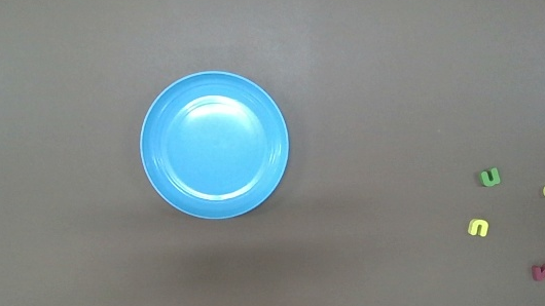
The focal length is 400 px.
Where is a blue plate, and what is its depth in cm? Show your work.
Position in the image: (214, 137)
Edge pixels: (181, 79), (247, 211)
Apparent size = √((247 − 181)² + (211 − 79)²) = 148 px
Real size ≈ 19.6 cm
Distance = focal length × real size / apparent size = 400 × 19.6 / 148 = 53.0 cm
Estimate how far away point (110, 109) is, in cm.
54.6
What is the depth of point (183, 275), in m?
0.576
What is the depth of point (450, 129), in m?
0.552
